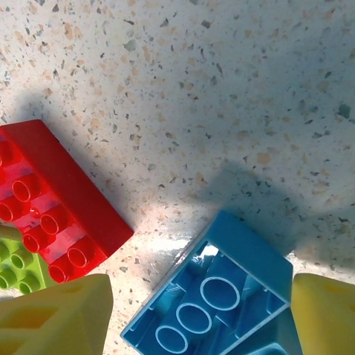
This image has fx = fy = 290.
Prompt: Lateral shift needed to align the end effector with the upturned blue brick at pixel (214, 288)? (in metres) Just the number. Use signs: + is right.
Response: 0.005

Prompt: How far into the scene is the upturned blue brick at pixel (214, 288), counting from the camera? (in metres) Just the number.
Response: 0.099

